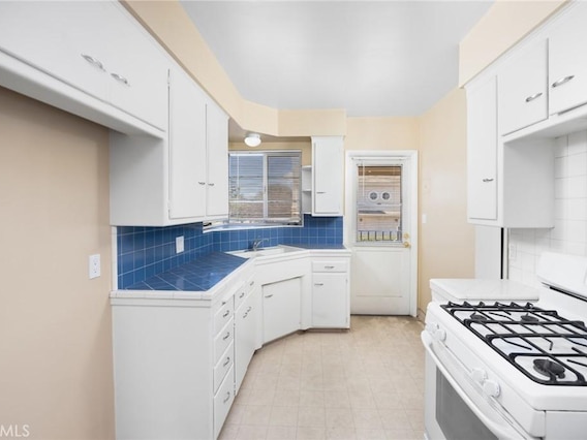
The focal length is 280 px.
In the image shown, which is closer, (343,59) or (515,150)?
(515,150)

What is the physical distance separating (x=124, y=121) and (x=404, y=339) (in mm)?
2989

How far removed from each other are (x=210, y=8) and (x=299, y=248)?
2.21 metres

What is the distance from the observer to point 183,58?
1610 millimetres

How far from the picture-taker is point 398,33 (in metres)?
1.77

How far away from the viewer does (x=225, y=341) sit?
1.71 meters

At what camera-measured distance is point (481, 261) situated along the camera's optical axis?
7.17ft

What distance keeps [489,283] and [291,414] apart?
59.8 inches

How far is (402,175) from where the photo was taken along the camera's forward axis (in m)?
3.55

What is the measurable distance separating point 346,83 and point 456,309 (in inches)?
80.9

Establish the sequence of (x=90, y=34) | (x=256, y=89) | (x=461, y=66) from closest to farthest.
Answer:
(x=90, y=34) → (x=461, y=66) → (x=256, y=89)

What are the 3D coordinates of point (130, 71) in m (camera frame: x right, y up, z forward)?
(-0.68, 0.62, 1.19)

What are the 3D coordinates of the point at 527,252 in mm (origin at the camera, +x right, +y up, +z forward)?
(1429, -198, 1688)

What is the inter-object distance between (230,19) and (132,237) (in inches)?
55.5

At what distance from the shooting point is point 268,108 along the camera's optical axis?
10.2 ft

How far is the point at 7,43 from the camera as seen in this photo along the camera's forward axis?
0.71m

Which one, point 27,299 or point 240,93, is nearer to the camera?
point 27,299

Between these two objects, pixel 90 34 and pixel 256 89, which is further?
pixel 256 89

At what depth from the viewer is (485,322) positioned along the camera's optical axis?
1.16 m

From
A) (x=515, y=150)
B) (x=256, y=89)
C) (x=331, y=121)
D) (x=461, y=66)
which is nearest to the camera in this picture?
(x=515, y=150)

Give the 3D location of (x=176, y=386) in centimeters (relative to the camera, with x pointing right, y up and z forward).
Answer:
(-61, -87, 148)

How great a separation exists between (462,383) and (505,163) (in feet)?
3.78

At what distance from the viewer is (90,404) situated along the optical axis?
135 cm
